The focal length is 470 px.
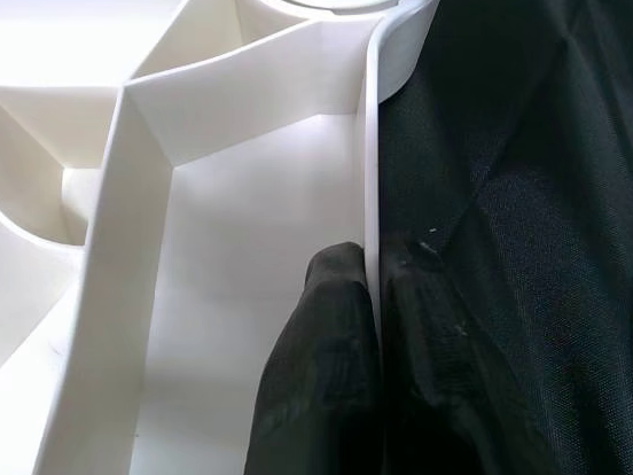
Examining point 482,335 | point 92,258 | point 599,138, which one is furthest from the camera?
point 599,138

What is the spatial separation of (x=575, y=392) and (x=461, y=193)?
2.65 inches

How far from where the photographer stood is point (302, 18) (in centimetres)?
12.7

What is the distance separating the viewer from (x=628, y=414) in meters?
0.125

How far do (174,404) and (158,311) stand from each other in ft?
0.087

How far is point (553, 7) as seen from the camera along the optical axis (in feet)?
0.581

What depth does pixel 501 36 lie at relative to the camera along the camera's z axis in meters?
0.176

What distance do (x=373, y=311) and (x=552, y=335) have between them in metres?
0.089

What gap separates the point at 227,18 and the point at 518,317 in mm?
130

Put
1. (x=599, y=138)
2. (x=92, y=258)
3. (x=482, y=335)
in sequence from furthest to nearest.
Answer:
(x=599, y=138) > (x=92, y=258) > (x=482, y=335)

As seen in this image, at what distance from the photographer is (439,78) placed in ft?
0.556

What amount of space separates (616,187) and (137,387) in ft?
0.520

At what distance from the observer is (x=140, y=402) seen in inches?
5.06

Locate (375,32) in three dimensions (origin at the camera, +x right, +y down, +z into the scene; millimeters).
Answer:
(14, -50, 112)

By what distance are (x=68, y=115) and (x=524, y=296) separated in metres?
0.148

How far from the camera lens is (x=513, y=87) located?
16.5cm

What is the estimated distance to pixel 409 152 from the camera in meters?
0.160

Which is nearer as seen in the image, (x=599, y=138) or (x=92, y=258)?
(x=92, y=258)

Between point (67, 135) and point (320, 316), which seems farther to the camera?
point (67, 135)

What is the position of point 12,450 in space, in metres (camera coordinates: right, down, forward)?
(-0.084, 0.059, 0.132)

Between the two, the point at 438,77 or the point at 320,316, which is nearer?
the point at 320,316

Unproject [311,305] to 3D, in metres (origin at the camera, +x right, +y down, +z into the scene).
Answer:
(-0.001, 0.010, 0.068)

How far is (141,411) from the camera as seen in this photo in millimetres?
128
